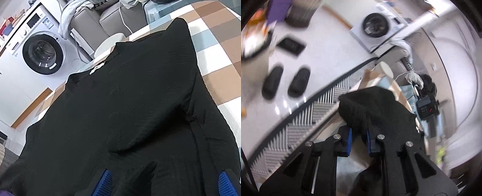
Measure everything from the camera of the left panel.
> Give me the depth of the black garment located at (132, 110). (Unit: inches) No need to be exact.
Approx. 12 inches
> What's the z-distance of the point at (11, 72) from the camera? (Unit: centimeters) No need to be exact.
Approx. 222 centimeters
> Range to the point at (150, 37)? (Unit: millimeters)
Approx. 453 millimeters
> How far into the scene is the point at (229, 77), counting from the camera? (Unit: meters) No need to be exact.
Approx. 0.24 meters
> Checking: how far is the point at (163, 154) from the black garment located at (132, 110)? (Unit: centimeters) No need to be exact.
Approx. 11 centimeters
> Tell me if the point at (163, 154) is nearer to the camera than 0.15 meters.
No
